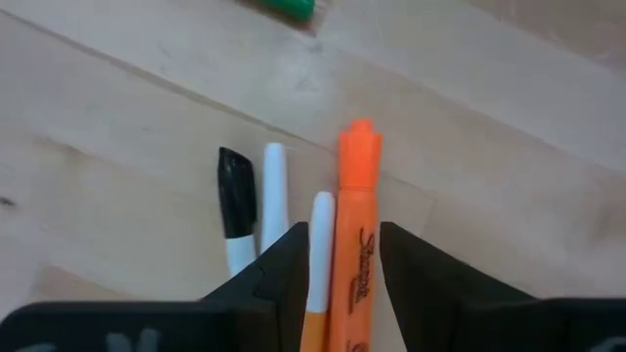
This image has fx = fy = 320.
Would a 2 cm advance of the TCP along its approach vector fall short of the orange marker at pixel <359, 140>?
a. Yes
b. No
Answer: a.
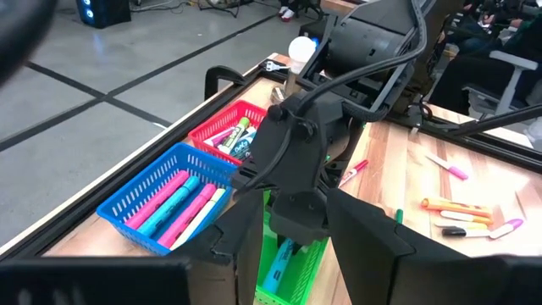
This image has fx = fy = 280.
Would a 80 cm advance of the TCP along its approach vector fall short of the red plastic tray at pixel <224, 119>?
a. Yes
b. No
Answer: b.
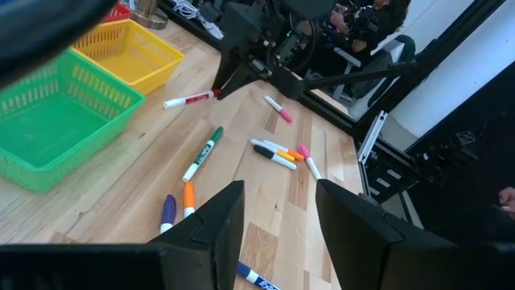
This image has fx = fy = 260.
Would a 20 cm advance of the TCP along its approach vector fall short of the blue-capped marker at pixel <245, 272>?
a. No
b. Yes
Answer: a.
